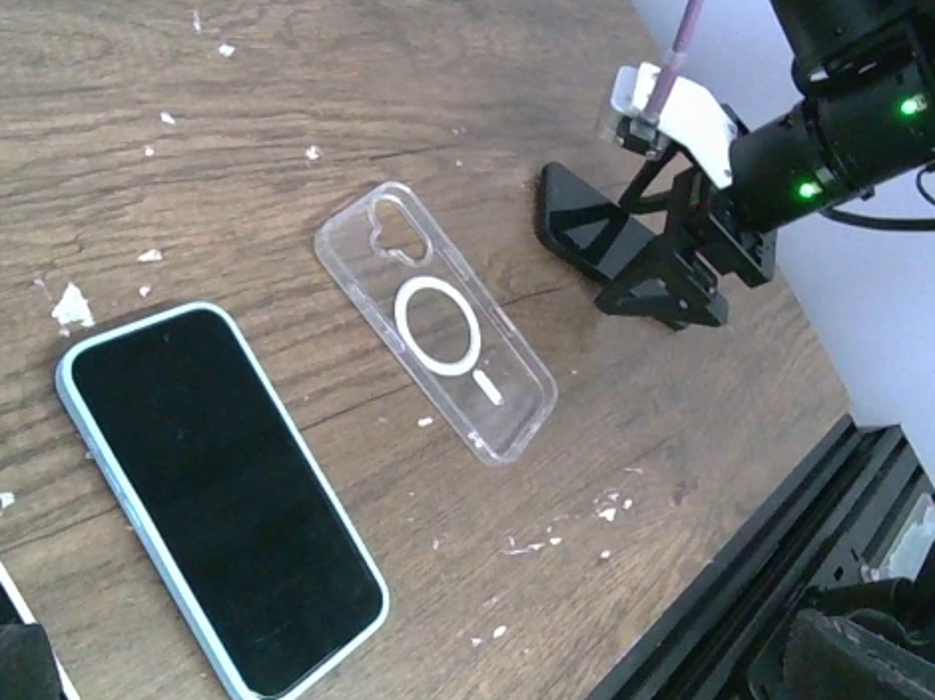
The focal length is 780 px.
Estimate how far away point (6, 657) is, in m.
0.085
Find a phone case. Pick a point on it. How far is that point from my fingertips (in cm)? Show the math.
Where the fingertips would meet: at (419, 668), depth ≈ 9.5 cm
Phone case: at (427, 306), depth ≈ 41.5 cm
Forward = object depth - fingertip depth = 41.5 - 9.5 = 32.0 cm
Right of the fingertips ≈ 0.6 cm
Down from the fingertips ≈ -7.6 cm
Total distance = √(forward² + right² + down²) = √(32.0² + 0.6² + (-7.6)²) = 32.9 cm
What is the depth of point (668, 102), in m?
0.421
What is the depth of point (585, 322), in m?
0.494
